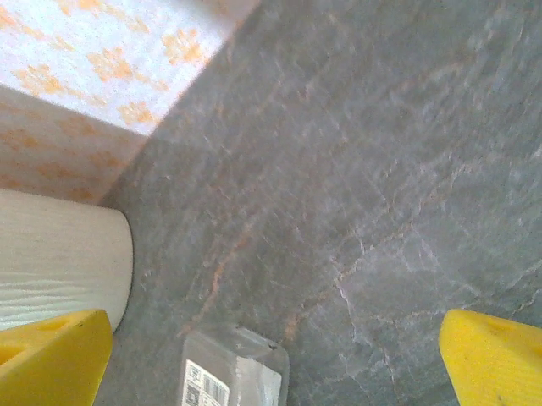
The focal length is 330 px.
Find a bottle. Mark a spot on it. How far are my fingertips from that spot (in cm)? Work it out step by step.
Where the fingertips would meet: pixel (275, 324), depth ~ 9.3 cm
Bottle: pixel (232, 367), depth ~ 24.8 cm
Forward = object depth - fingertip depth = 24.8 - 9.3 = 15.5 cm
Right of the fingertips ~ -3.2 cm
Down from the fingertips ~ 9.1 cm
Straight-line distance = sqrt(forward**2 + right**2 + down**2) = sqrt(15.5**2 + (-3.2)**2 + 9.1**2) = 18.3 cm
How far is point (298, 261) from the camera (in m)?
0.275
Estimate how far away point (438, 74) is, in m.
0.213
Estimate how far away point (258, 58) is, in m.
0.356
